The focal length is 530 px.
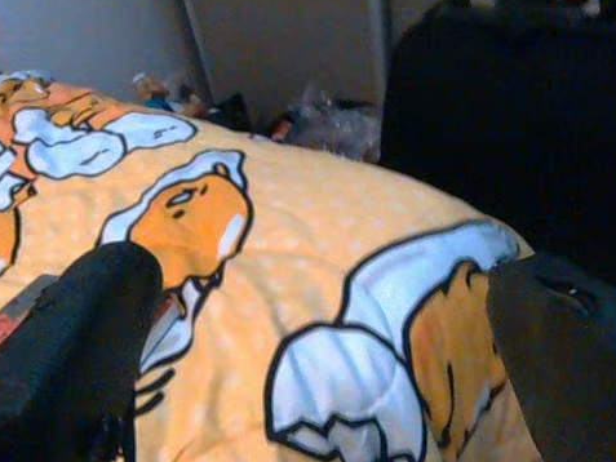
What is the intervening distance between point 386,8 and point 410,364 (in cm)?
98.0

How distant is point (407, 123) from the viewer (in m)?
0.90

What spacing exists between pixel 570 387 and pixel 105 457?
68mm

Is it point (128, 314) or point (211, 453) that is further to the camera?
point (211, 453)

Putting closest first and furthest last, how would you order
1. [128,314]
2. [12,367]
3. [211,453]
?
[12,367], [128,314], [211,453]

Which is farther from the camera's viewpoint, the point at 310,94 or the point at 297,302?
the point at 310,94

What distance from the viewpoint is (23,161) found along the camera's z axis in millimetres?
592

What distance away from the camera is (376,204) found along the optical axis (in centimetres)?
43.5

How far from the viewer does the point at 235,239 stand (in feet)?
1.31

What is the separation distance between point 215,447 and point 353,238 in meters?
0.18

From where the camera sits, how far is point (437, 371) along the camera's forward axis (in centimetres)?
34.7

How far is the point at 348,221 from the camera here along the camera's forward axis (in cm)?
41.6

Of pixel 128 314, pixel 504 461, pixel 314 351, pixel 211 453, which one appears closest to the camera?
pixel 128 314

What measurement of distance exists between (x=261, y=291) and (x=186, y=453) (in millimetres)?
116

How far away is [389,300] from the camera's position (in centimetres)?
35.5

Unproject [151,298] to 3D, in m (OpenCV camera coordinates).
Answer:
(-0.029, 0.013, 0.095)

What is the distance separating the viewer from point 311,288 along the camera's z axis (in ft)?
1.18

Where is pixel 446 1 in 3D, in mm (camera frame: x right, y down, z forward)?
(216, -359, 838)

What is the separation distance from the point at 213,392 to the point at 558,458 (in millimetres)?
249

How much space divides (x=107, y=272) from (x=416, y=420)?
11.13 inches

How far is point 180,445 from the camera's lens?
11.13 inches

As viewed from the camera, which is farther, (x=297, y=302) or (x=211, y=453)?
(x=297, y=302)

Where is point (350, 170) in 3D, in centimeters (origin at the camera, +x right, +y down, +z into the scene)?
(3.8, -5.4, 48.0)
